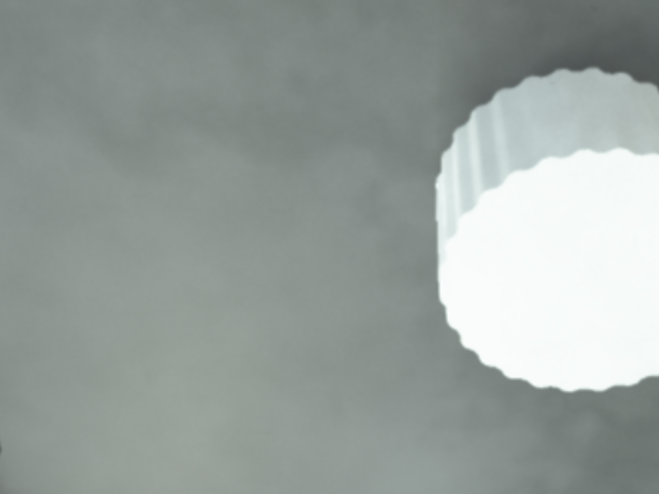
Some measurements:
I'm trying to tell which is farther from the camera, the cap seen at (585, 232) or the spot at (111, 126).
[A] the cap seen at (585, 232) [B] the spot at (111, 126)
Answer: B
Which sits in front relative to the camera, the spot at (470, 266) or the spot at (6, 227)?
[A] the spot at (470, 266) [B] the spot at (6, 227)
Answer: A
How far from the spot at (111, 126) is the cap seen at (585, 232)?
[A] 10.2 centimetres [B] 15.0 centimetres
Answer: A
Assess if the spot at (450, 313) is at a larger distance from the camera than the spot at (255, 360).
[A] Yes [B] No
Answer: B
